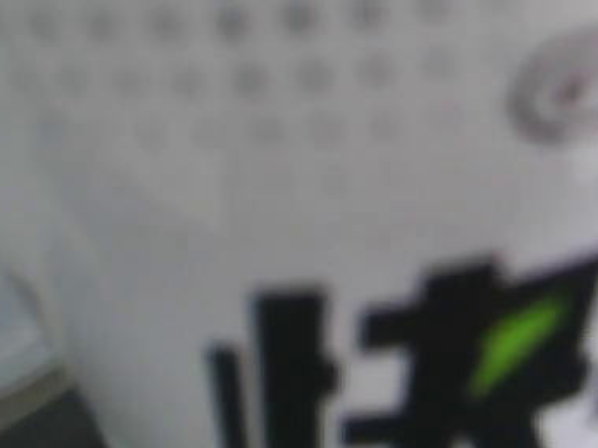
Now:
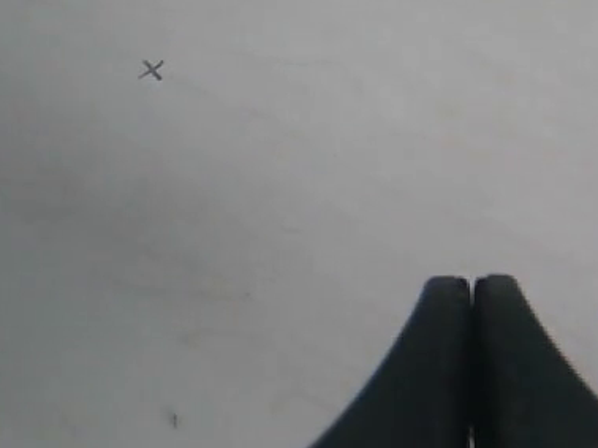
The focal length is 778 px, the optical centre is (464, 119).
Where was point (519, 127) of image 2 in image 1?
out of view
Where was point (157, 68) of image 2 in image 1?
out of view
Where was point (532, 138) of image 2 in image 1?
out of view
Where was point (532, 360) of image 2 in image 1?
on the gripper
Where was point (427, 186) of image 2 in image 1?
out of view
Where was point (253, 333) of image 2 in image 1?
out of view
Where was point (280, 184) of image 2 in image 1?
out of view
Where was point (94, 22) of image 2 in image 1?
out of view
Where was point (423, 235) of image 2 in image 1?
out of view
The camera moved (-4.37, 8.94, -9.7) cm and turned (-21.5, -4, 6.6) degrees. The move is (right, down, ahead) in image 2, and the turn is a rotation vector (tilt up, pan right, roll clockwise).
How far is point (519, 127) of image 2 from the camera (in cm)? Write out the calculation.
In image 1: out of view, so can't triangulate
Depth ≈ 22.7 cm
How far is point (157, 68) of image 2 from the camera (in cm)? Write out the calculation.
In image 1: out of view, so can't triangulate
Depth ≈ 25.9 cm
